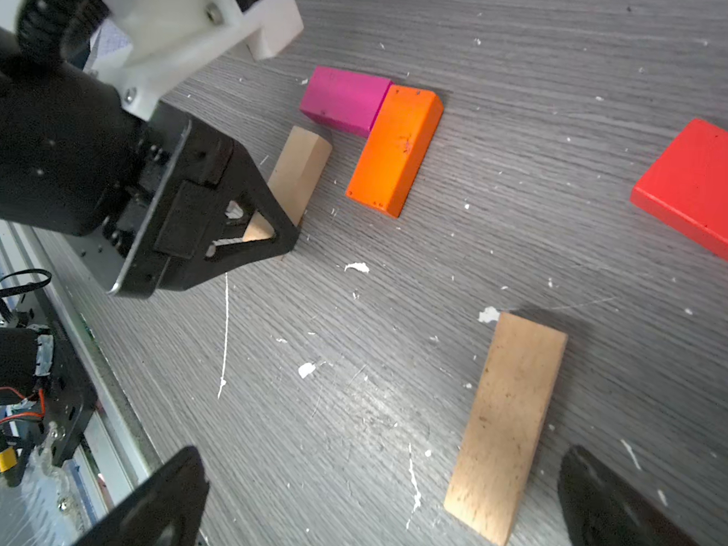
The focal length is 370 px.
The orange block @ (409, 115) has a width of 0.031 m.
Measured from the camera, the magenta block @ (344, 97) is 0.209 m away.
